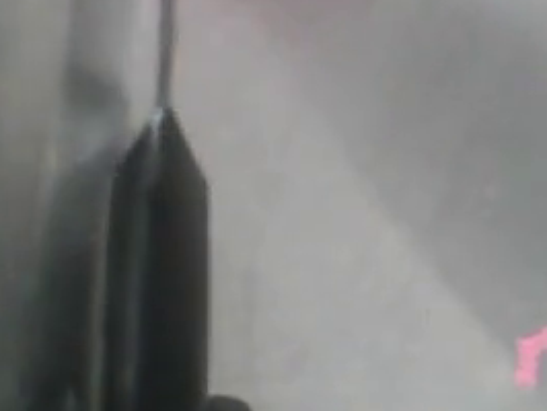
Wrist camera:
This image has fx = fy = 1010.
Operator: Depth check: which is nearer the camera, pixel [280, 364] or the black knife @ [157, 307]?
Robot: black knife @ [157, 307]
Operator: Pixel [144, 385] closer than pixel [321, 42]? (Y/N)
Robot: Y
Operator: In this photo, does pixel [167, 266] lie less than 5cm from the point the shot was taken from? (Y/N)
Robot: N
Operator: Next, the distance between pixel [280, 364] and pixel [167, 266]. In cm, please. Leave out the unit.
Robot: 2.7
Operator: depth of pixel [253, 313]
In cm, please. Leave out the unit.
Robot: 13.1
Operator: In this picture, how far from the camera is pixel [247, 200] (cm)? Leave out the unit.
Robot: 13.0
Operator: Please tell me the depth of pixel [147, 220] as seen from the camera. In cm, please. Leave out the unit.
Robot: 11.4
